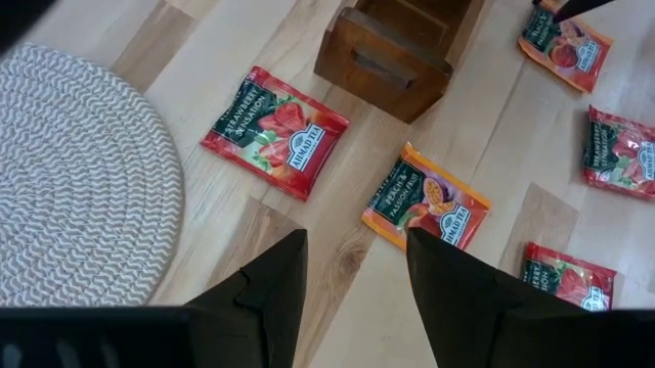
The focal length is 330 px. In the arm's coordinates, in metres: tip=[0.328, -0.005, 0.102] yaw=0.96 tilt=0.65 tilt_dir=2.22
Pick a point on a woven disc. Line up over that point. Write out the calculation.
Woven disc: pixel (92, 173)
Going straight down, the gripper lands at: (309, 260)
Offset right in the picture ≈ -0.127 m
Offset up in the picture ≈ 0.048 m
Picture right, in the arm's axes = (cos(yaw), sin(yaw)) = (cos(0.96), sin(0.96)) = (0.574, 0.819)
Picture up, in the arm's axes = (-sin(yaw), cos(yaw)) = (-0.819, 0.574)
Move = offset right × picture right + offset up × picture up = -0.127 × (0.574, 0.819) + 0.048 × (-0.819, 0.574) = (-0.112, -0.076) m
Goal = tip + move = (0.328, -0.005) + (-0.112, -0.076) = (0.216, -0.081) m
Distance to move = √((-0.112)² + (-0.076)²) = 0.135 m
Lined up before moving (within 0.02 m)? 0.135 ≥ 0.02, so no
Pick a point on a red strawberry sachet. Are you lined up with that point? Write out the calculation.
Red strawberry sachet: pixel (276, 132)
Going straight down, the gripper lands at: (309, 260)
Offset right in the picture ≈ -0.025 m
Offset up in the picture ≈ 0.080 m
Picture right, in the arm's axes = (cos(yaw), sin(yaw)) = (cos(0.96), sin(0.96)) = (0.574, 0.819)
Picture up, in the arm's axes = (-sin(yaw), cos(yaw)) = (-0.819, 0.574)
Move = offset right × picture right + offset up × picture up = -0.025 × (0.574, 0.819) + 0.080 × (-0.819, 0.574) = (-0.080, 0.025) m
Goal = tip + move = (0.328, -0.005) + (-0.080, 0.025) = (0.248, 0.020) m
Distance to move = √((-0.080)² + 0.025²) = 0.084 m
Lined up (within 0.02 m)? 0.084 ≥ 0.02, so no
